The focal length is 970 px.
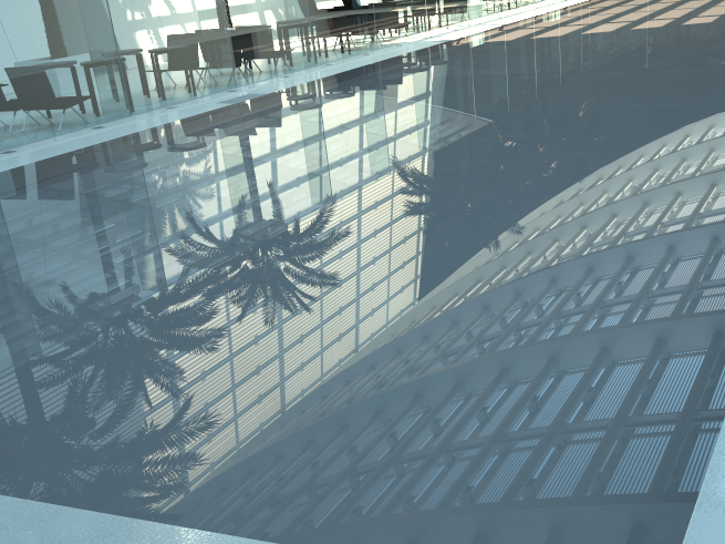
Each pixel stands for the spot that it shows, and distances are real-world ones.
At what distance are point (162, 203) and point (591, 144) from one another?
412 cm

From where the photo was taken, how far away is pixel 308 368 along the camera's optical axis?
4789mm

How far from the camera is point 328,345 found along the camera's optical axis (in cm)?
507

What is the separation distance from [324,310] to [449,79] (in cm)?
1100

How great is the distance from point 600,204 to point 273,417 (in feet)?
12.8

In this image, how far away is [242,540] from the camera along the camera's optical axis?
3302 millimetres

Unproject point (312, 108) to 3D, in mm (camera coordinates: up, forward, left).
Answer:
(2286, 14318, 692)

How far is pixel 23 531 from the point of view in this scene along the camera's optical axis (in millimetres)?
3525

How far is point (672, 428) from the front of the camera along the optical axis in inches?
147

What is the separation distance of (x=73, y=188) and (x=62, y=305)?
13.6 ft

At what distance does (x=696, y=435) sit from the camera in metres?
3.66

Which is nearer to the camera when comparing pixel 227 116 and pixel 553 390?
pixel 553 390

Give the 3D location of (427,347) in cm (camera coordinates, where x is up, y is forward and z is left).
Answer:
(-38, 488, -33)

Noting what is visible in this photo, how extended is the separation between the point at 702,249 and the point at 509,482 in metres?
3.06

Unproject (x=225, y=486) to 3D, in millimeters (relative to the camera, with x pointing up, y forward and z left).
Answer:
(-830, 3699, 534)

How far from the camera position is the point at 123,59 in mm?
15014

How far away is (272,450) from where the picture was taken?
3.96 metres

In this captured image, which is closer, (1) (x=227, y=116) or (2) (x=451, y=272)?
(2) (x=451, y=272)

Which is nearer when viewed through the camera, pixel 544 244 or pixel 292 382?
pixel 292 382

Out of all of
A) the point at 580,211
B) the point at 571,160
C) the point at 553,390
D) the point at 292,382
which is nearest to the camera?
the point at 553,390

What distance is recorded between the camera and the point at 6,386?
5018mm

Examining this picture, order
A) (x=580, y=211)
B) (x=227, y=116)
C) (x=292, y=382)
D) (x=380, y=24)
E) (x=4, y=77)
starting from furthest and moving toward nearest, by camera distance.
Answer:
1. (x=380, y=24)
2. (x=227, y=116)
3. (x=4, y=77)
4. (x=580, y=211)
5. (x=292, y=382)

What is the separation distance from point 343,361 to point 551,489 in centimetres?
166
